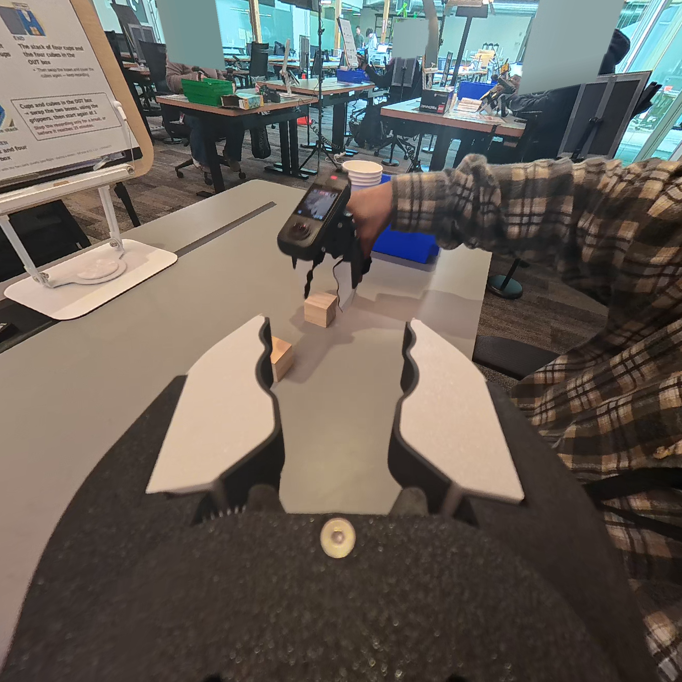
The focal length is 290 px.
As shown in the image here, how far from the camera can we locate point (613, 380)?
1.076 feet

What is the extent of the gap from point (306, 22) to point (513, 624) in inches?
282.70

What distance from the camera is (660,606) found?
8.20 inches

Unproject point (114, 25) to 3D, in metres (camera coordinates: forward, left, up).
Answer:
(4.597, 3.644, 5.071)

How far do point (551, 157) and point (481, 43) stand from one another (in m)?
4.425

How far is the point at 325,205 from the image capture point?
12.24 inches

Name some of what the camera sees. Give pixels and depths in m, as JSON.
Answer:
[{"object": "plaid sleeve", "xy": [535, 206], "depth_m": 0.352}, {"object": "blue box", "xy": [402, 243], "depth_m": 0.604}, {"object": "white stand", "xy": [92, 273], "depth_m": 0.502}, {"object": "grey table", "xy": [122, 369], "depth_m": 0.376}]

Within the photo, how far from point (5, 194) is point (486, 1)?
114.84 inches

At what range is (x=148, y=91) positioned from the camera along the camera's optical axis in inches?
154.90

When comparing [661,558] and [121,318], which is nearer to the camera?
[661,558]

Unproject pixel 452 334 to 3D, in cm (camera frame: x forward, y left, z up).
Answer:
(46.7, -18.2, 1.0)

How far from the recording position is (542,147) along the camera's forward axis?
5.174 feet

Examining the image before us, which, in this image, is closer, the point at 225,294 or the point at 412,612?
the point at 412,612

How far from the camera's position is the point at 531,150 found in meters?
1.652

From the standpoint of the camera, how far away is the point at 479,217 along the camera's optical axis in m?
0.369

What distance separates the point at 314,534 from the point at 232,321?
17.48 inches

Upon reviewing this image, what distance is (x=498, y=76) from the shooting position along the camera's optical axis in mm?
1645
